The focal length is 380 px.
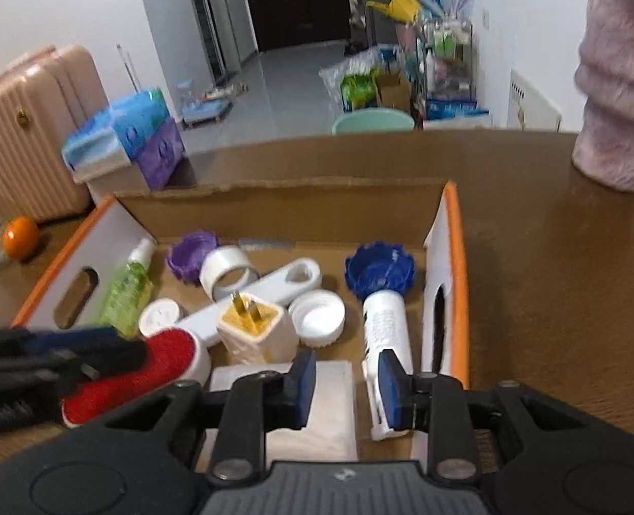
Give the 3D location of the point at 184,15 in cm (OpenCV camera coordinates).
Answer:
(-113.8, -200.7, 255.3)

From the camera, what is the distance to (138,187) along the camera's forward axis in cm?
44.3

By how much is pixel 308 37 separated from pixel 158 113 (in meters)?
4.35

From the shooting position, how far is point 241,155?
505 mm

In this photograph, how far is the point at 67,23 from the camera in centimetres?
196.2

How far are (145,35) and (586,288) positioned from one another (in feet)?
9.25

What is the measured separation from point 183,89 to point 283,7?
2.10 m

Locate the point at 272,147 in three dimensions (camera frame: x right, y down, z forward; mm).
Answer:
(-62, -150, 502)

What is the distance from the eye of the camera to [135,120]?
40.9cm

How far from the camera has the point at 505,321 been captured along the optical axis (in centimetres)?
25.1

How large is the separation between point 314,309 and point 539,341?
165 millimetres

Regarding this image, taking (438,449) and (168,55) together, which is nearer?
(438,449)

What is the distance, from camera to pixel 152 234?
1.237 ft

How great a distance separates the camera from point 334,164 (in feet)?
1.46

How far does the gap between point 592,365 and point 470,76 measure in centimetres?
185.6

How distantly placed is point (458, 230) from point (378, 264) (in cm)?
7.6

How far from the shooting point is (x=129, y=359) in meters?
0.22

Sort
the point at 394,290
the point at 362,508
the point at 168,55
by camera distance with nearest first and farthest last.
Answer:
the point at 362,508
the point at 394,290
the point at 168,55

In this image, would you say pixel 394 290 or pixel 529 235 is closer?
pixel 394 290

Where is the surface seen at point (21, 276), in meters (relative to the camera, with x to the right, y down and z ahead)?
(-0.420, 0.022, 0.414)

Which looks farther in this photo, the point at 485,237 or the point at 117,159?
the point at 117,159

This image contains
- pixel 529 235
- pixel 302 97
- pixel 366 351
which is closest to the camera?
pixel 366 351

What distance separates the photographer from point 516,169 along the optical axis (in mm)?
385
